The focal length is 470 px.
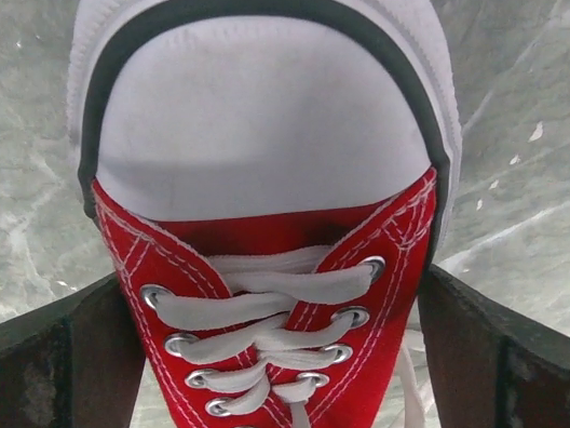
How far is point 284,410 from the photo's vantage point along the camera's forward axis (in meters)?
0.137

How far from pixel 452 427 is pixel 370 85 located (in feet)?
0.277

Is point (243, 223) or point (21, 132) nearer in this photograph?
point (243, 223)

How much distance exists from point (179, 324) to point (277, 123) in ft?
0.181

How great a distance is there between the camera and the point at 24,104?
4.67 inches

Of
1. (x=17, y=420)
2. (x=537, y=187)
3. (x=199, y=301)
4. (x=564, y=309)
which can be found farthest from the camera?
(x=564, y=309)

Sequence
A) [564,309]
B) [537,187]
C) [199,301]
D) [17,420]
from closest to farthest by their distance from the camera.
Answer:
[17,420]
[199,301]
[537,187]
[564,309]

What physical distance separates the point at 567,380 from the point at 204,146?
0.066 metres

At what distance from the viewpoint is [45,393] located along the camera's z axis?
8.4 centimetres

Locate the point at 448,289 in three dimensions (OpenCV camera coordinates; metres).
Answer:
(0.041, 0.019, 0.115)

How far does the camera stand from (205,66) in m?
0.073

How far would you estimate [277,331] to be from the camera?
0.374 ft

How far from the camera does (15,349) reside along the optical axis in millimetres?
78

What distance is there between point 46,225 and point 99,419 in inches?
2.65

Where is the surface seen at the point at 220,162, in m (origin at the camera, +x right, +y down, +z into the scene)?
(-0.011, -0.009, 0.083)

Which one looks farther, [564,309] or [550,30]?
[564,309]

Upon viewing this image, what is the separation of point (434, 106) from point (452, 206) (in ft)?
0.259

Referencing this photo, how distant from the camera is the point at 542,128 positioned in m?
0.136

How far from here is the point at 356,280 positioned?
105mm

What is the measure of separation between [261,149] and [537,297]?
17.1cm

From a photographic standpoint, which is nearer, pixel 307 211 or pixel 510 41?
pixel 307 211

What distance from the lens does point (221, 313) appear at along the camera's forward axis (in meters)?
0.106

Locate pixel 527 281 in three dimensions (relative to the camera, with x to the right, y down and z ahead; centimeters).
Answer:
(10.2, 2.8, 19.0)
